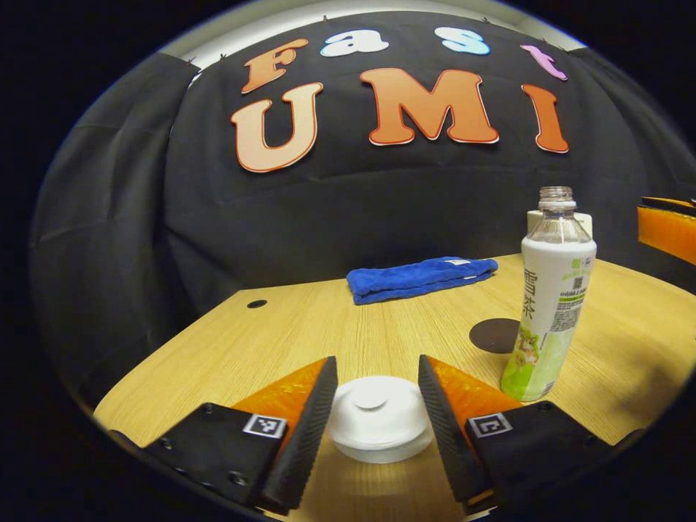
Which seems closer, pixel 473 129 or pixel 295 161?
pixel 473 129

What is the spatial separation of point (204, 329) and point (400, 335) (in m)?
0.47

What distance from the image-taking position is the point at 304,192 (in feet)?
2.17

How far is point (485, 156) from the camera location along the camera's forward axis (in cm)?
50.4

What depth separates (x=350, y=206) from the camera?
0.66 m

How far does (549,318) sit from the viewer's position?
0.399 ft

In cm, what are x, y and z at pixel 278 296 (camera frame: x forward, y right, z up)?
(66.9, -21.0, -12.1)

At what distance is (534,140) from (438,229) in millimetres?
451

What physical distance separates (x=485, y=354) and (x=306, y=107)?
2.733 feet

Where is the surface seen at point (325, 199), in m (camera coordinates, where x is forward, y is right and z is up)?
(0.659, -0.068, 0.206)

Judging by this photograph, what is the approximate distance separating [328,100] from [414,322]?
741mm

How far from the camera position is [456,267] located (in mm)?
548

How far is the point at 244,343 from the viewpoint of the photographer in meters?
0.40

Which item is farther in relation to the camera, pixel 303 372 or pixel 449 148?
pixel 449 148

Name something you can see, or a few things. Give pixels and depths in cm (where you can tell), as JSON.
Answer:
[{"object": "table", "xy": [316, 326], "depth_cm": 45.5}, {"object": "water bottle", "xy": [550, 297]}, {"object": "teacup lid", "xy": [378, 415]}, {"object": "dark round coaster", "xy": [495, 335], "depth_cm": 28.3}, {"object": "folded blue towel", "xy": [421, 278], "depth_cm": 54.1}]

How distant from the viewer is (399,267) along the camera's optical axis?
639 millimetres

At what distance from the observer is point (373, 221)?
0.66 meters

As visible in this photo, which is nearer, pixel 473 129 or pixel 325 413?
pixel 325 413
